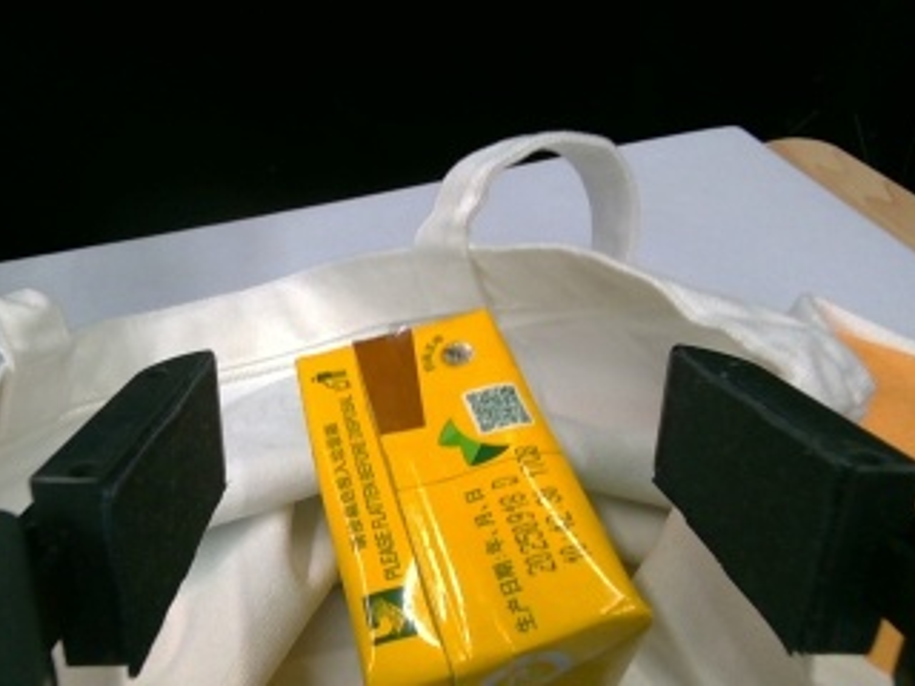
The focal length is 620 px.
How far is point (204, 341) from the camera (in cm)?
23.1
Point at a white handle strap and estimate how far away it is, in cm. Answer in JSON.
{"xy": [587, 150], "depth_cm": 20.3}
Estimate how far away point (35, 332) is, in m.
0.180
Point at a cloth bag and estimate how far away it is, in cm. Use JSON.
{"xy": [593, 315], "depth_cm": 17.7}
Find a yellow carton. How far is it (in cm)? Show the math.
Position in the image: (496, 601)
Edges: (336, 545), (578, 488)
Apparent span = sqrt((578 - 336)^2 + (545 - 488)^2) = 249 px
Real span ≈ 3.7 cm
Depth = focal length * real span / apparent span = 620 * 3.7 / 249 = 9.2 cm
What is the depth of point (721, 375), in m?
0.083
